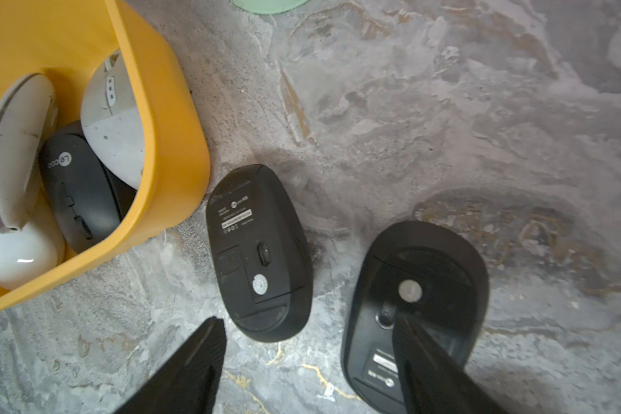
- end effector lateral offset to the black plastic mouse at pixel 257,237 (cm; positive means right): -3
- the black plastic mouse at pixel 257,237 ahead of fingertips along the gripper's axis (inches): 2
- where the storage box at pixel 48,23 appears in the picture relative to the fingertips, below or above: above
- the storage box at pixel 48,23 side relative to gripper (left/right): left
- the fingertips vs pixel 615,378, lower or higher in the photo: higher
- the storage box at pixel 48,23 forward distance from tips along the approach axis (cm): 14
